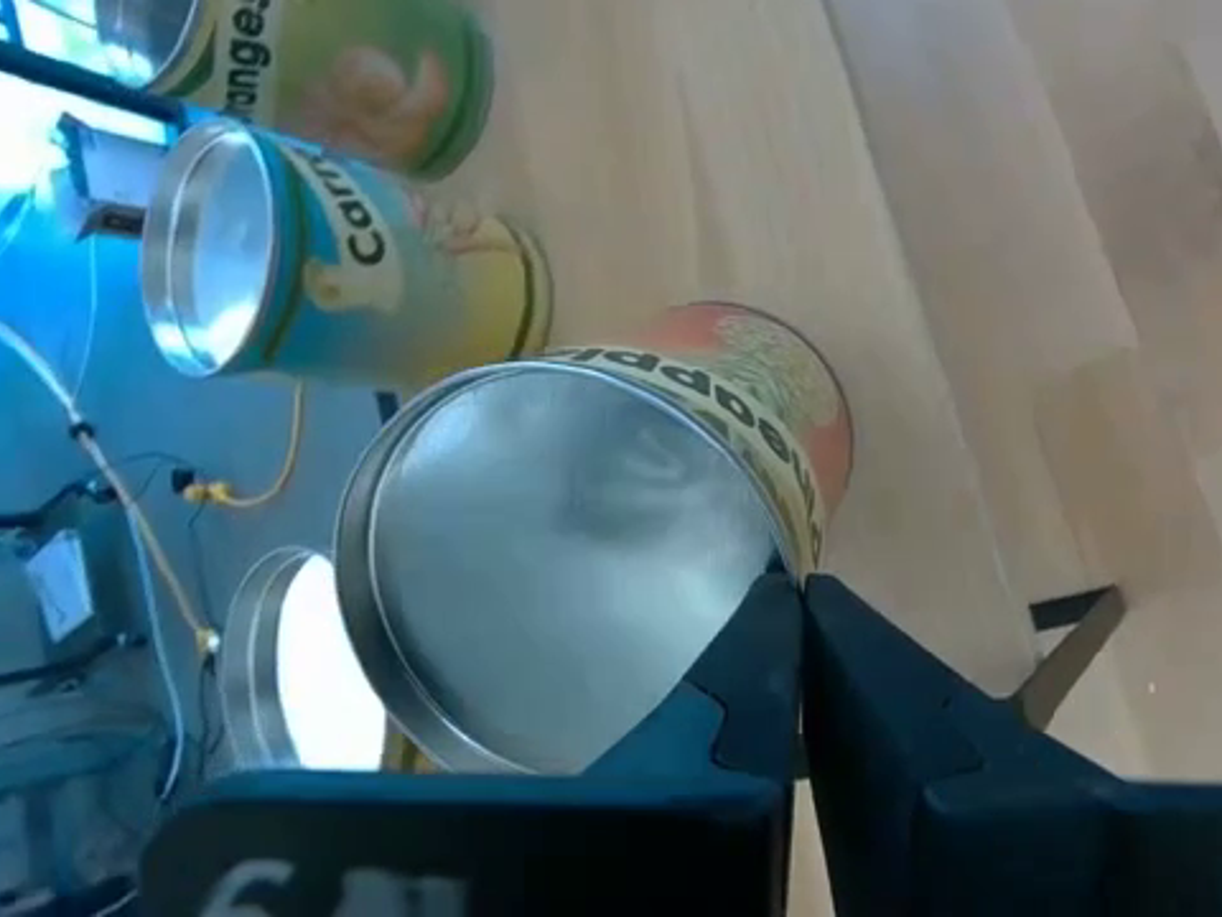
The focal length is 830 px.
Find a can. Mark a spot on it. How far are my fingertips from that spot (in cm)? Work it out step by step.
Where the fingertips would meet: pixel (791, 611), depth ≈ 11.0 cm
Can: pixel (327, 276), depth ≈ 21.6 cm
Forward = object depth - fingertip depth = 21.6 - 11.0 = 10.6 cm
Right of the fingertips ≈ -11.2 cm
Down from the fingertips ≈ -6.9 cm
Total distance = √(forward² + right² + down²) = √(10.6² + (-11.2)² + (-6.9)²) = 16.9 cm
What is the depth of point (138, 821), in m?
2.50
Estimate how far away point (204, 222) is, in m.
0.23
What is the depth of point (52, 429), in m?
2.85
